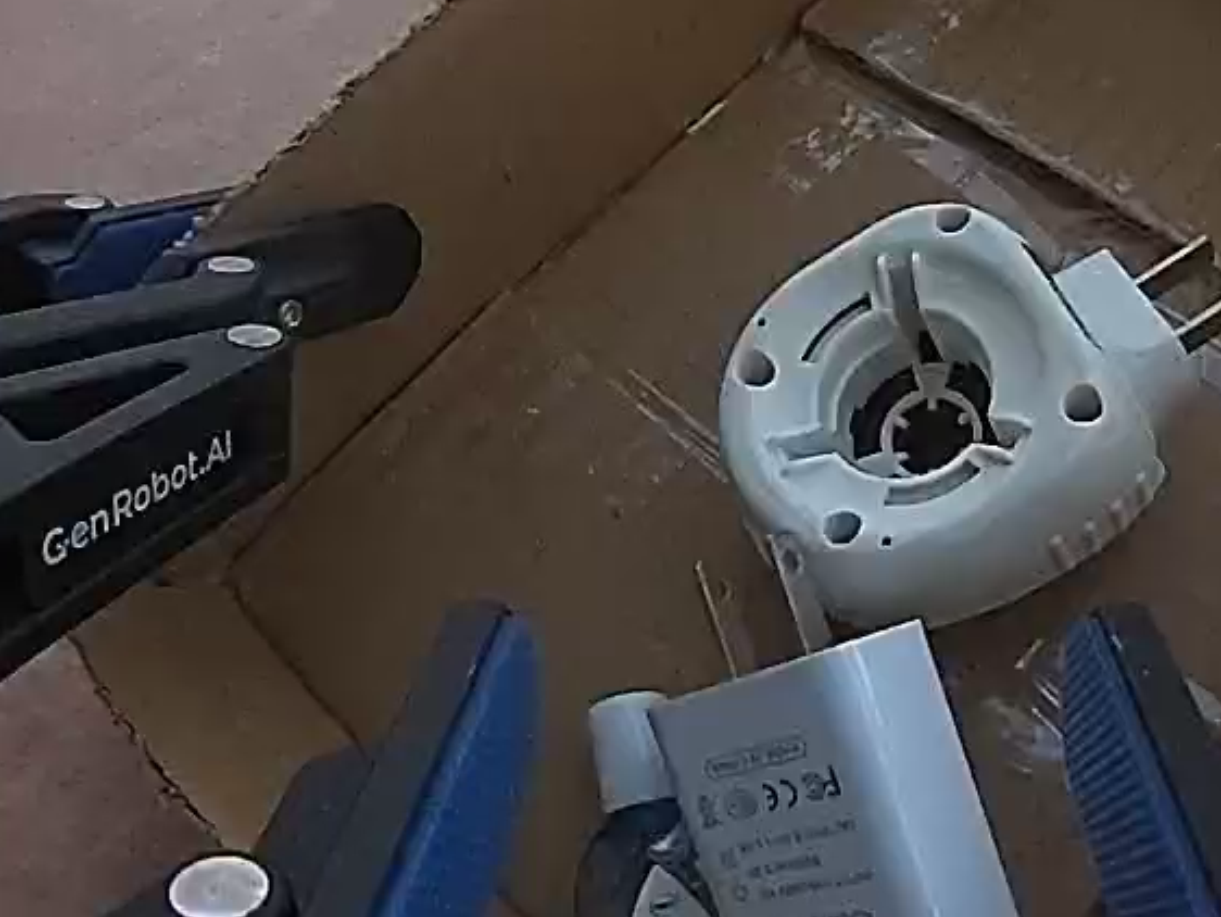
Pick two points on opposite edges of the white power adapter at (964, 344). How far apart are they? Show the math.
Physical size: about 5.6 cm
Edges: (895, 216), (1081, 560)
Size in the image = sqrt((1081 - 895)^2 + (560 - 216)^2) = 391 px
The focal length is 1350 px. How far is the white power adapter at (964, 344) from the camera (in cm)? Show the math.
Depth = focal length * physical size / size in the image = 1350 * 5.6 / 391 = 19.3 cm
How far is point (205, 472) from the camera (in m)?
0.13
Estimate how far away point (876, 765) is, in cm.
16.3
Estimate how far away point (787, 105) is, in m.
0.27
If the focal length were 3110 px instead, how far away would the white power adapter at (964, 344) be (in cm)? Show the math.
Depth = focal length * physical size / size in the image = 3110 * 5.6 / 391 = 44.5 cm
